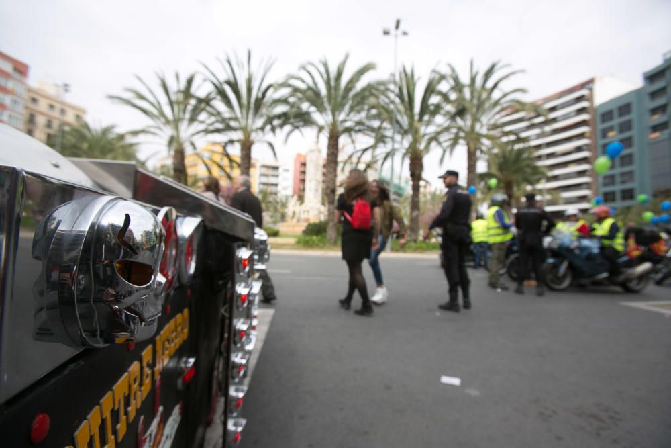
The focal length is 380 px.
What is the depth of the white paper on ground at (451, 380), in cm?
268.6
